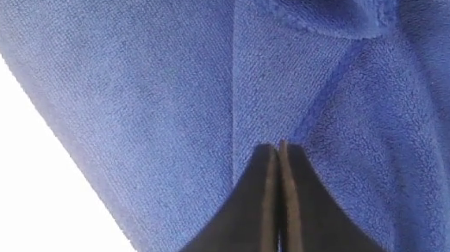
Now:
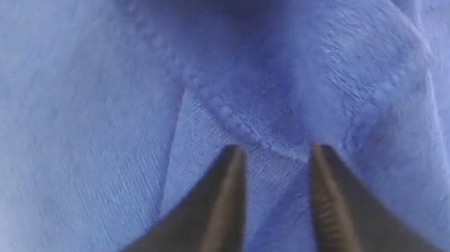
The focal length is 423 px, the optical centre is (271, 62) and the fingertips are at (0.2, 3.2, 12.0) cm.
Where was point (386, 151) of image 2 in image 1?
[433, 18]
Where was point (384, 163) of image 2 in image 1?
[434, 30]
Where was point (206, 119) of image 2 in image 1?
[257, 10]
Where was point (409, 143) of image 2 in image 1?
out of view
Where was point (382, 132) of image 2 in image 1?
[423, 2]
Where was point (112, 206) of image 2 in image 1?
[193, 89]
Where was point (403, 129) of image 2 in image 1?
out of view
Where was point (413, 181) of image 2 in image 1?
out of view
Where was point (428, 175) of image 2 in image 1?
out of view
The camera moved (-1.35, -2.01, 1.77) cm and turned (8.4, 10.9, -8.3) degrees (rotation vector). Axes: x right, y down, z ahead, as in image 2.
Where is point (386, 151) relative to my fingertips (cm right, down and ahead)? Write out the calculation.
In image 1: (433, 18)
Lens distortion: small
Without the rotation = (433, 18) rotated by (-8.4, -10.9, 8.3) degrees = (346, 98)
Shift in y = 98 - 151 = -53 px
Pixels from centre = 98 - 62 = 36 px
Depth = (focal length * move down - pixels from centre * move ahead) / shift = (423 * (-2.01) - 36 * 1.77) / (-53) = (-850.23 - 63.72) / (-53) = -913.95 / (-53) = 17.2 cm
Right of the camera = (x - centre x) * depth / focal length = (386 - 271) * 17.2 / 423 = 4.7 cm
Down from the camera = (y - centre y) * depth / focal length = (151 - 62) * 17.2 / 423 = 3.6 cm
Offset = (right, down, depth) - fingertips = (4.7, 3.6, 17.2) - (0.2, 3.2, 12.0) = (4.5, 0.4, 5.2) cm
Between the fingers? no
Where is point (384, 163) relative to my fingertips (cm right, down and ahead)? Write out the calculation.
In image 1: (434, 30)
Lens distortion: small
Without the rotation = (434, 30) rotated by (-8.4, -10.9, 8.3) degrees = (346, 109)
Shift in y = 109 - 163 = -54 px
Pixels from centre = 109 - 62 = 47 px
Depth = (focal length * move down - pixels from centre * move ahead) / shift = (423 * (-2.01) - 47 * 1.77) / (-54) = (-850.23 - 83.19) / (-54) = -933.42 / (-54) = 17.3 cm
Right of the camera = (x - centre x) * depth / focal length = (384 - 271) * 17.3 / 423 = 4.6 cm
Down from the camera = (y - centre y) * depth / focal length = (163 - 62) * 17.3 / 423 = 4.1 cm
Offset = (right, down, depth) - fingertips = (4.6, 4.1, 17.3) - (0.2, 3.2, 12.0) = (4.4, 0.9, 5.3) cm
Between the fingers? no
